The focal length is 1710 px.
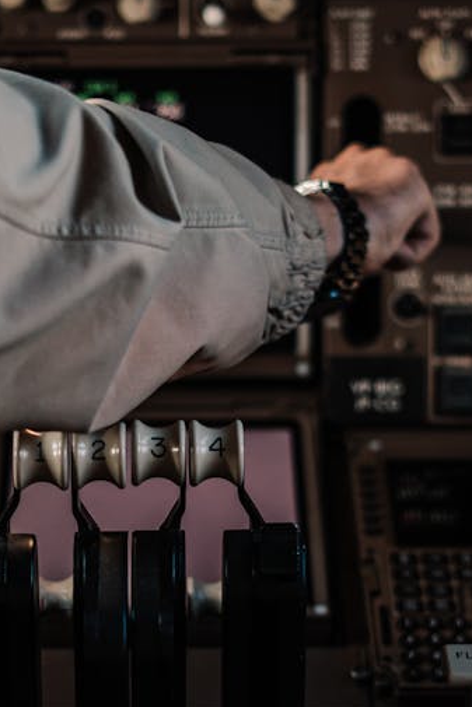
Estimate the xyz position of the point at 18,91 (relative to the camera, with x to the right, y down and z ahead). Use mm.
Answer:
(-175, -211, 1387)

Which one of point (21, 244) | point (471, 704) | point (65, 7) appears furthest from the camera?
point (65, 7)

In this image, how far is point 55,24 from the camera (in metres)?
2.63

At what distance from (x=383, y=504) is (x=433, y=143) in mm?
573

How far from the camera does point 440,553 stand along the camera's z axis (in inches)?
94.9

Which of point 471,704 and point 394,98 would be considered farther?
point 394,98

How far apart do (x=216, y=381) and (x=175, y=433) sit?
0.83 meters

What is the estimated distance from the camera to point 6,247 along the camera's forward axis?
4.29ft

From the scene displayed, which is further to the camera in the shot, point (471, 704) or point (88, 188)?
point (471, 704)

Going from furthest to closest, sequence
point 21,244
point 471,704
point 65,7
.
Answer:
point 65,7 > point 471,704 > point 21,244

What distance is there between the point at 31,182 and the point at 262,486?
4.15 ft

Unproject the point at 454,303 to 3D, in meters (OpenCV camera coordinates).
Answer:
(0.34, -0.08, 2.67)

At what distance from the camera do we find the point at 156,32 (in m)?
2.64

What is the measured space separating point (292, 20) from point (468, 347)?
569mm

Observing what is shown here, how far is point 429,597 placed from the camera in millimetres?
2345

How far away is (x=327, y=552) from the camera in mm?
2447

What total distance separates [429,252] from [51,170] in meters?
1.13

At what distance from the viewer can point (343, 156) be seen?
2.36m

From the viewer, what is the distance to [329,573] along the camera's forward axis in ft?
7.96

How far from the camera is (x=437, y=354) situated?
265cm

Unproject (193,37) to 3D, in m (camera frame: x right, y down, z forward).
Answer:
(-0.07, -0.48, 2.64)

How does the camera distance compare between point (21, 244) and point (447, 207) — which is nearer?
point (21, 244)

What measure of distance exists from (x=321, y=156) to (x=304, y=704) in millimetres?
966
